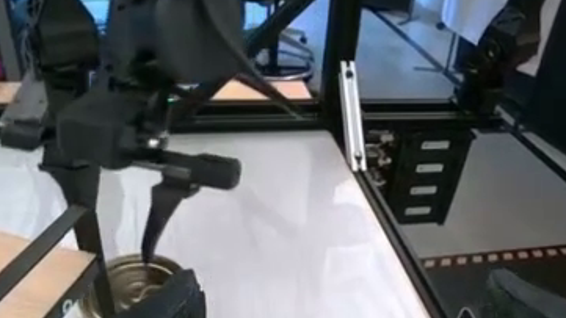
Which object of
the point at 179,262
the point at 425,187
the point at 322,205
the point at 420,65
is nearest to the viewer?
the point at 179,262

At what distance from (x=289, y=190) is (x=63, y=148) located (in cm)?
31.9

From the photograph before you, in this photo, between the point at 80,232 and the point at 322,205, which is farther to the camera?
the point at 322,205

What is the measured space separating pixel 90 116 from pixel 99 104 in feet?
0.06

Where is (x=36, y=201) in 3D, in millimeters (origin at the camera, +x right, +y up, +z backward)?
(-273, -48, -566)

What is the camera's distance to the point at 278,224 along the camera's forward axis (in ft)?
1.84

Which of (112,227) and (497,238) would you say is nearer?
(112,227)

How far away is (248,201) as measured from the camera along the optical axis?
0.60 meters

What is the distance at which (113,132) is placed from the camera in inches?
13.18

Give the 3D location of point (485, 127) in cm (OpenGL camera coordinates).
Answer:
(32.4, 4.9, -81.5)

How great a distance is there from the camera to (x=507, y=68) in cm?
75.3

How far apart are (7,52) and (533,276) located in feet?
6.61

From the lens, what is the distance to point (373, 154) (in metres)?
0.80

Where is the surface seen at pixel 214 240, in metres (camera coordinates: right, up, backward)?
(-0.072, -0.086, -0.529)

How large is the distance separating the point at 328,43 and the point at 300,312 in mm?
388

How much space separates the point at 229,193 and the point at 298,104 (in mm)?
233

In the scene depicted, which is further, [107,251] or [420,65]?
[420,65]

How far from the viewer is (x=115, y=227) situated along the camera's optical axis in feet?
1.76

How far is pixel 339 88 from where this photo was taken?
0.72 metres

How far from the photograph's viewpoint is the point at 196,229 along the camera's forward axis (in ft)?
1.78

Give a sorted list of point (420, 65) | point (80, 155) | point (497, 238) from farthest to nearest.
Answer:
point (420, 65) → point (497, 238) → point (80, 155)

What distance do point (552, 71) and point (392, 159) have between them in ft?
6.85

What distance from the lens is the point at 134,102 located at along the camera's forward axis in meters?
0.36
